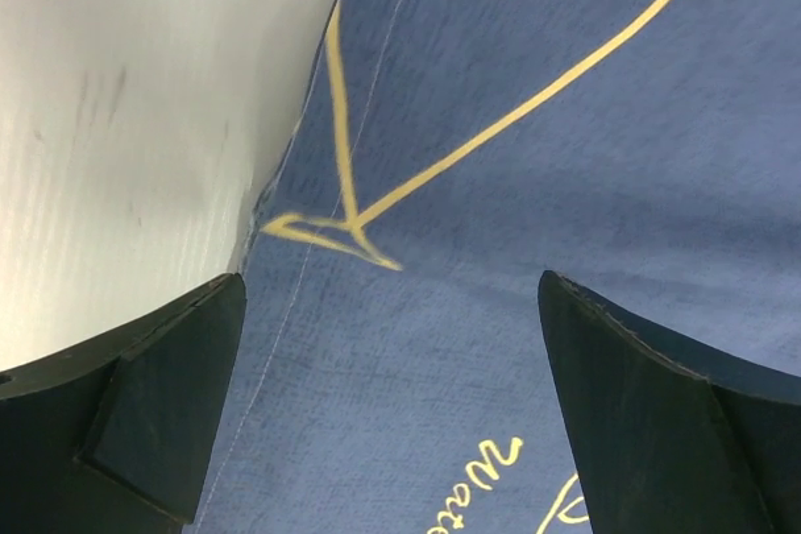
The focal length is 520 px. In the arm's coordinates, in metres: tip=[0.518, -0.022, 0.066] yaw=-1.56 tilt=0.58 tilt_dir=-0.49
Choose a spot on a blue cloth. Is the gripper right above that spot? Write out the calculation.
Blue cloth: pixel (647, 183)
Spot straight below the gripper: (356, 232)
Error right in the image: about 0.124 m
Error up in the image: about 0.007 m
Image right, in the arm's axes = (cos(yaw), sin(yaw)) = (cos(-1.56), sin(-1.56)) = (0.011, -1.000)
Image up, in the arm's axes = (-sin(yaw), cos(yaw)) = (1.000, 0.011)
Move = error right * image right + error up * image up = 0.124 * (0.011, -1.000) + 0.007 * (1.000, 0.011) = (0.008, -0.124) m
Target = tip + move = (0.518, -0.022) + (0.008, -0.124) = (0.526, -0.146) m
Distance to move = sqrt(0.008^2 + (-0.124)^2) = 0.124 m
Lined up (within 0.02 m)? 0.124 >= 0.02, so no
